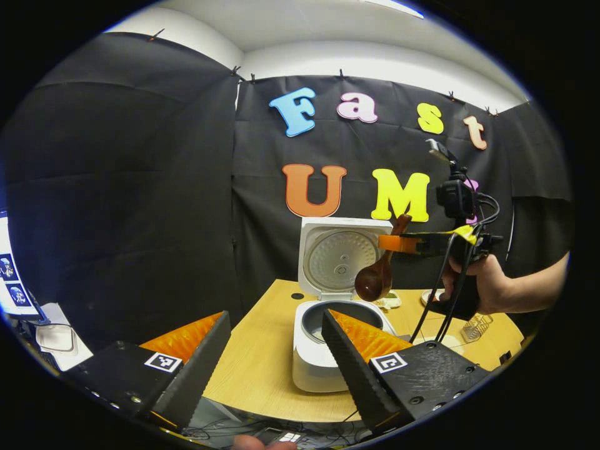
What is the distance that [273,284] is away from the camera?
832mm

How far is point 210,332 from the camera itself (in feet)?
0.323

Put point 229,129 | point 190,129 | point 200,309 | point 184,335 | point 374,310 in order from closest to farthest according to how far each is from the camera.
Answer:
point 184,335 < point 374,310 < point 190,129 < point 200,309 < point 229,129

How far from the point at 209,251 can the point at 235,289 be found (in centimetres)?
32.8

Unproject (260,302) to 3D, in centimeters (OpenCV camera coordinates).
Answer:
(-14.0, 32.1, 66.4)

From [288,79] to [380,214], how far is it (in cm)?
101.2

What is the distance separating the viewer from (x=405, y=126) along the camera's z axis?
83.6 cm

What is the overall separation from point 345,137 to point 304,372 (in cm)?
104.6

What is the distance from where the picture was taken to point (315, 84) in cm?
85.9

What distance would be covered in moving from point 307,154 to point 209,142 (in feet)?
1.567

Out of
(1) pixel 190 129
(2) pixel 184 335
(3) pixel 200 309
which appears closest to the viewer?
(2) pixel 184 335

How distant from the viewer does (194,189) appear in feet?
2.440

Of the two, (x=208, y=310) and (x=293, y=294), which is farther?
(x=208, y=310)

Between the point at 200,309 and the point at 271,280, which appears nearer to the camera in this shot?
the point at 200,309

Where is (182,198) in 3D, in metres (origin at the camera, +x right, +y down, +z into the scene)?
(-0.469, -0.123, 0.693)

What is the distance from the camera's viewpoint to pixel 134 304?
1.596 ft

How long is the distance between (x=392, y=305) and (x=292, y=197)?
714 millimetres

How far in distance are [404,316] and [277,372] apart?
1.601 ft

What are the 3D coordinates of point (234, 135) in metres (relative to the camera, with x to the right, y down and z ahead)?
(-0.345, -0.548, 0.935)

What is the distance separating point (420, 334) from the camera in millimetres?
449

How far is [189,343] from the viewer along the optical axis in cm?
8.2

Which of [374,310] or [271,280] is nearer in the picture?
[374,310]

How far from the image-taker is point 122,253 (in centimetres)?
46.6
